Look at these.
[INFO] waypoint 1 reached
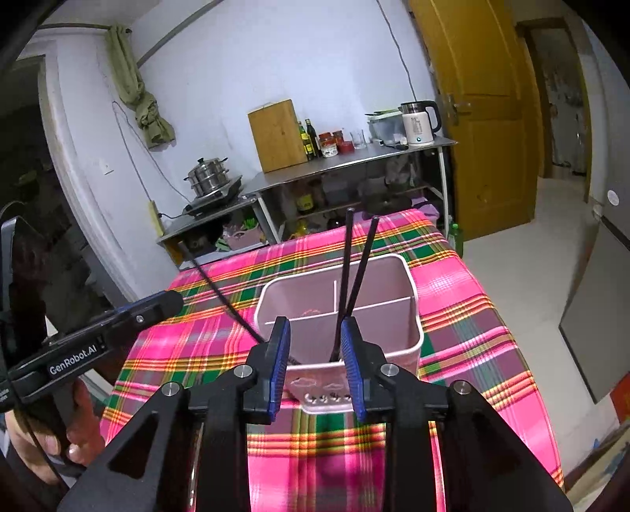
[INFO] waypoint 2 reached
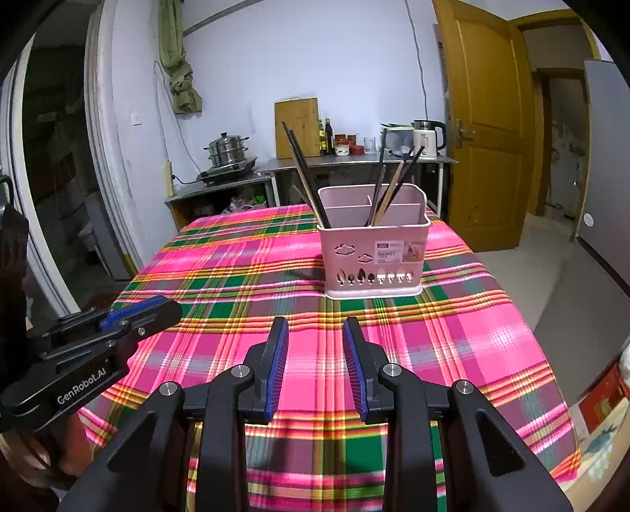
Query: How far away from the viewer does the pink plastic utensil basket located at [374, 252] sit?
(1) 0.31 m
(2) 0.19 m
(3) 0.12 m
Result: (1)
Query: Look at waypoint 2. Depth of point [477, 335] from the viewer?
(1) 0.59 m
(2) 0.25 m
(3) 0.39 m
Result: (2)
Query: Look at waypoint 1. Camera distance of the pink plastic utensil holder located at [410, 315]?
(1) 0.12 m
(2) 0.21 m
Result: (2)
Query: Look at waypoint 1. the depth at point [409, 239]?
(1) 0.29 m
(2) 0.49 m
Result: (2)
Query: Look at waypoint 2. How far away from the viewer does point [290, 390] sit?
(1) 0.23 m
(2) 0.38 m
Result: (1)
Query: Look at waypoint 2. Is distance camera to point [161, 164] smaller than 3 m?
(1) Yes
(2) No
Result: (1)
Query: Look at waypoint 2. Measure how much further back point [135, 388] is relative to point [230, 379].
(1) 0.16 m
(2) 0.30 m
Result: (1)
